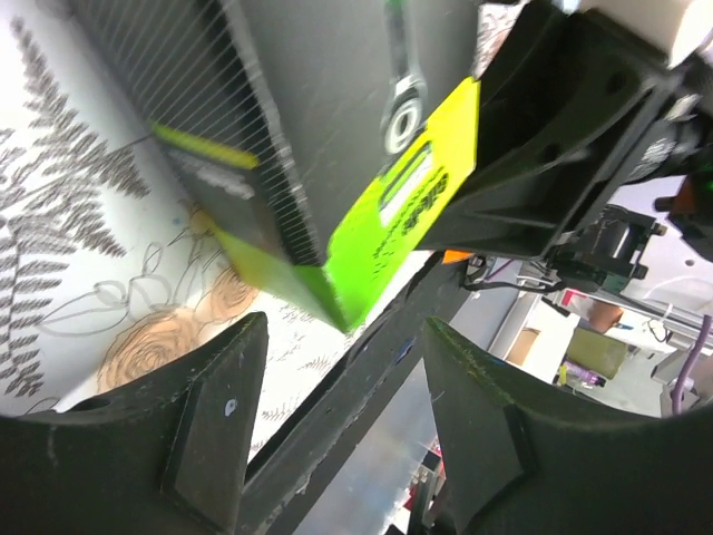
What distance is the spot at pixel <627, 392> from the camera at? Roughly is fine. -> The spot at pixel <627, 392> sits about 2.81 metres away.
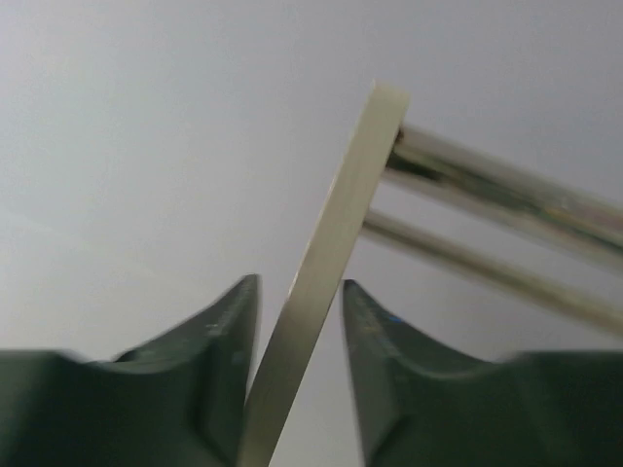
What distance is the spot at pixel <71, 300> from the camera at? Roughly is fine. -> The spot at pixel <71, 300> sits about 0.49 metres away.
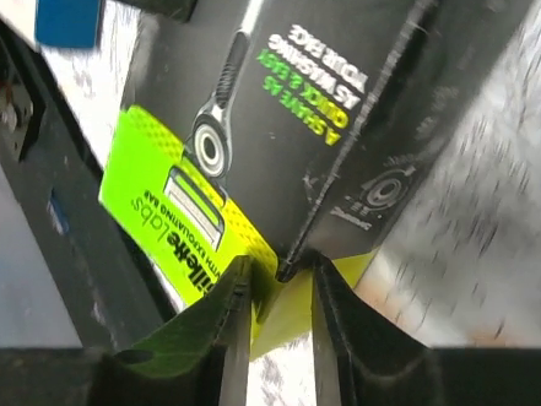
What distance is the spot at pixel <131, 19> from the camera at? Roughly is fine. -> The spot at pixel <131, 19> sits about 0.26 metres away.
